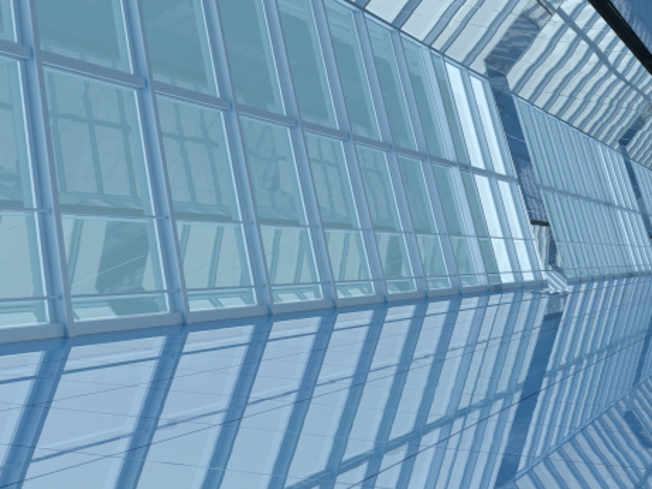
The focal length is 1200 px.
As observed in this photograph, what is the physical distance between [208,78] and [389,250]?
25.1ft

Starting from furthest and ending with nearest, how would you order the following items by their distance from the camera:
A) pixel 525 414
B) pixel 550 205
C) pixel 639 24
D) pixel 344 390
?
pixel 550 205
pixel 639 24
pixel 344 390
pixel 525 414

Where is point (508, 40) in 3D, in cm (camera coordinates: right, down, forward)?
(296, -318, 1951)

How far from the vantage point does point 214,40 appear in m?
14.3

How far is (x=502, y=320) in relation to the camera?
1478 centimetres

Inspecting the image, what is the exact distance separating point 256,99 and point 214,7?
2217 centimetres

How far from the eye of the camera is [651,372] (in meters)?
9.39

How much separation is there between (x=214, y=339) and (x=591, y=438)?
4.88 meters

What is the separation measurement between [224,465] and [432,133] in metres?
34.9

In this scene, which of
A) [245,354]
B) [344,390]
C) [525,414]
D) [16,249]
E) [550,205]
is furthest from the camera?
[550,205]

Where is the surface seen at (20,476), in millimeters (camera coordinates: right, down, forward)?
(-1057, 752, 4716)

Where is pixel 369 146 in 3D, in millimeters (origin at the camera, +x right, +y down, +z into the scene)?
(671, -1465, 19026)

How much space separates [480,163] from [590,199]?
15488 mm

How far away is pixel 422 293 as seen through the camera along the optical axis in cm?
1943

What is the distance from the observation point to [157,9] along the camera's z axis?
130 ft

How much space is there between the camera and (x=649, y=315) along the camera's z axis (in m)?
17.1

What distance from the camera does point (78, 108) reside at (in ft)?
132

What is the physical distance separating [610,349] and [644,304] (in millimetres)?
9585

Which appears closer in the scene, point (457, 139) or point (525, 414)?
point (525, 414)

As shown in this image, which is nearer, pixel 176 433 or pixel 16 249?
pixel 176 433

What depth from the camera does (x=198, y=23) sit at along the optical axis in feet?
126

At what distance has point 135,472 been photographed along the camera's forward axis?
4.87 meters
